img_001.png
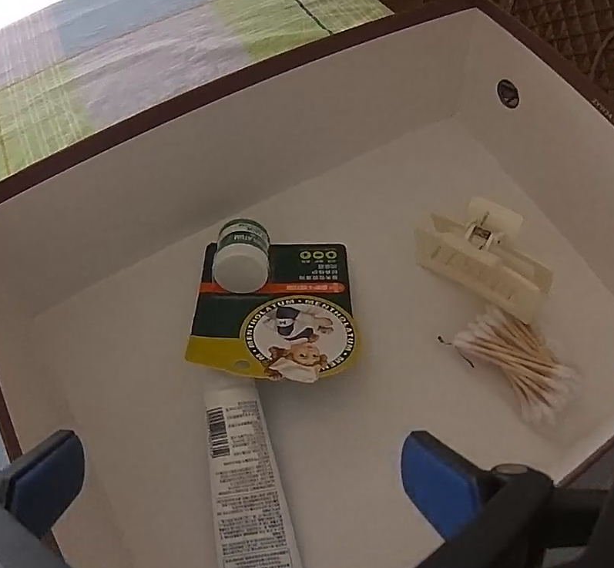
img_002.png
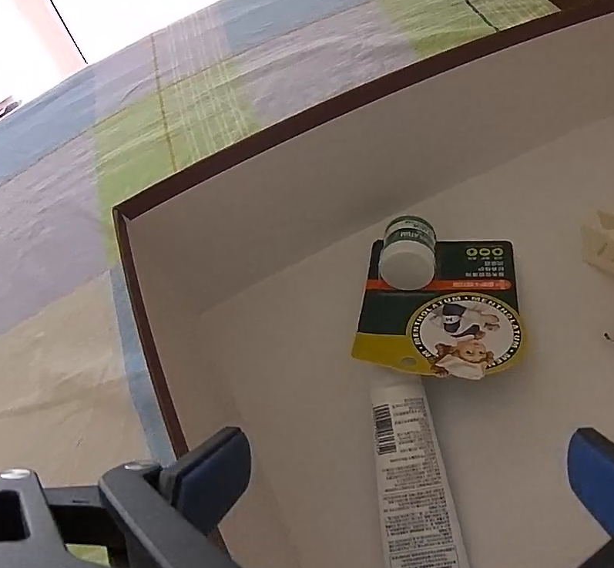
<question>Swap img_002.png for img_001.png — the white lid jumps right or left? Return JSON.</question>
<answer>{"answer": "left"}</answer>
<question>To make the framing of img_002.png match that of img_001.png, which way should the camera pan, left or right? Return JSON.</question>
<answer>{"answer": "right"}</answer>
